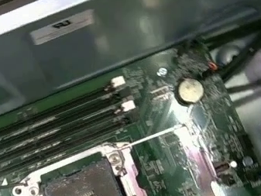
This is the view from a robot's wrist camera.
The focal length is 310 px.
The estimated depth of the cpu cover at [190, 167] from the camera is 0.255 metres.
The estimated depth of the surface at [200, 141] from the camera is 0.260 metres.
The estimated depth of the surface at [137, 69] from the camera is 0.264 metres.
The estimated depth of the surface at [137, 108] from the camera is 0.257 metres.
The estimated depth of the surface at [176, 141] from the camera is 0.257 metres.
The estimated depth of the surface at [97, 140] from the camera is 0.247 metres.
